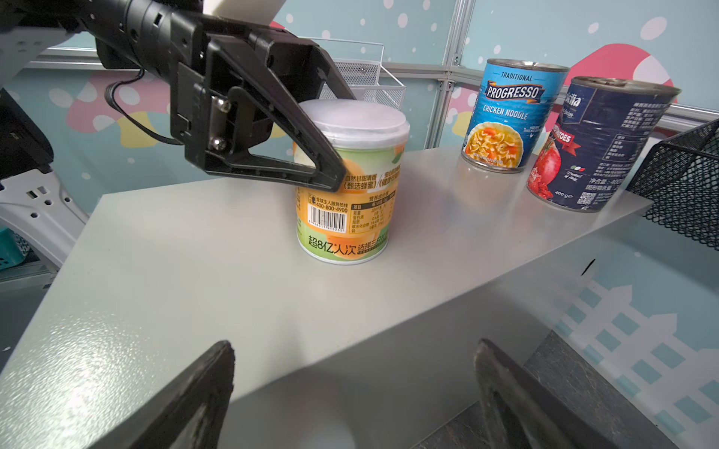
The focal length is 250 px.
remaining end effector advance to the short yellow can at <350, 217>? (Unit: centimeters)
7.7 centimetres

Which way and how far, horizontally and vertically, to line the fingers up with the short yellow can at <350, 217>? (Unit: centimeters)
right by 0.0 centimetres; up by 1.6 centimetres

